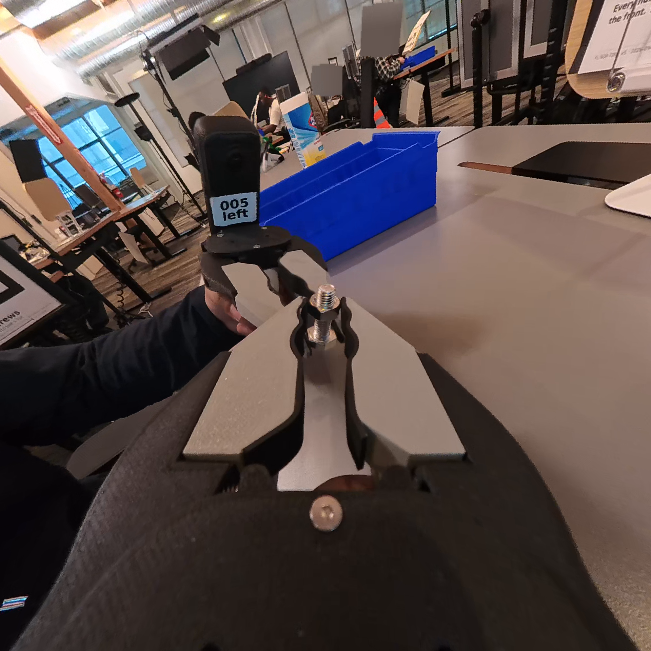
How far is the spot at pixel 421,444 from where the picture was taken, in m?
About 0.066 metres
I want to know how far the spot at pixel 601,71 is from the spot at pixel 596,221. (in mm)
About 132 millimetres
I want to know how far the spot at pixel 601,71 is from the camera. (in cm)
About 24.3 centimetres
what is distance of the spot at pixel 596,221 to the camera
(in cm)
About 29.1 centimetres
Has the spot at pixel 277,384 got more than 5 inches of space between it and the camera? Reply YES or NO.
NO
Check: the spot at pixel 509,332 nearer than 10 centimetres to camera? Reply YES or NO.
NO
